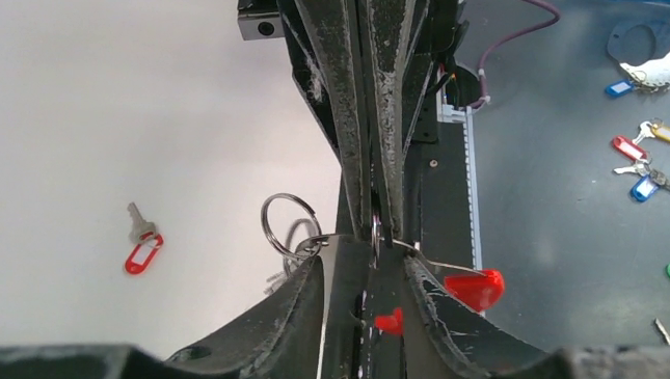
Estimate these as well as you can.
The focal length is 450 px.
Please tell me the depth of the red-tagged key at (141,246) as seen from the camera. Report lengths in mm. A rough figure will do. Approx. 474 millimetres
Estimate, in the real 3D scene, the distance from pixel (372,154) to the red-tagged key at (141,246). Report lengths in mm. A rough figure will do. Approx. 421 millimetres
How long would a straight line from pixel (359,185) to pixel (528,100) be in mm? A rough figure will do. Approx. 569 millimetres
Need the closer of pixel (372,154) and pixel (583,342) to the camera. Pixel (372,154)
What depth would a depth sensor at the camera report for pixel (359,185) in mm? A rough figure will do. Approx. 116 millimetres
Where along the depth axis is pixel (205,210), counting from the camera in mm? A rough figure will do. Approx. 500 millimetres
How far is pixel (554,163) from where the picture was taken in mm? A rough figure will do. Approx. 552 millimetres
